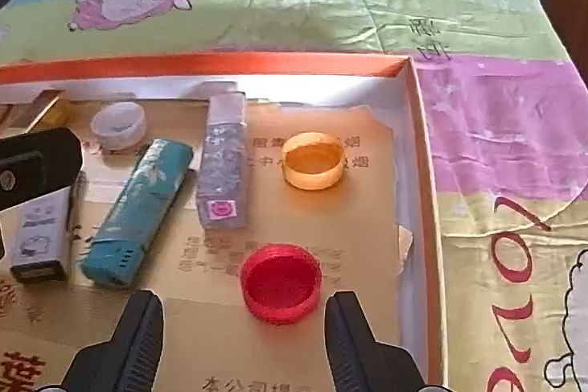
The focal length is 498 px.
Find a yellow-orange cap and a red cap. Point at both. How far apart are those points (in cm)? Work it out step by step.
Yellow-orange cap: at (315, 162), depth ≈ 23.2 cm
Red cap: at (282, 284), depth ≈ 18.8 cm
Offset in the image plane ≈ 5.2 cm
Depth offset = 23.2 - 18.8 = 4.4 cm
Total distance = √(offset in the image plane² + depth offset²) = √(5.2² + 4.4²) = 6.8 cm
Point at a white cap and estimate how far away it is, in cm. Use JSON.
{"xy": [118, 124], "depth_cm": 26.9}
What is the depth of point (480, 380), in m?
0.156
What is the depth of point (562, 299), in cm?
17.4
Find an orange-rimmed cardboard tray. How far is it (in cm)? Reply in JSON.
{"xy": [426, 189], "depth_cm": 18.8}
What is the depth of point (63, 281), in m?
0.203
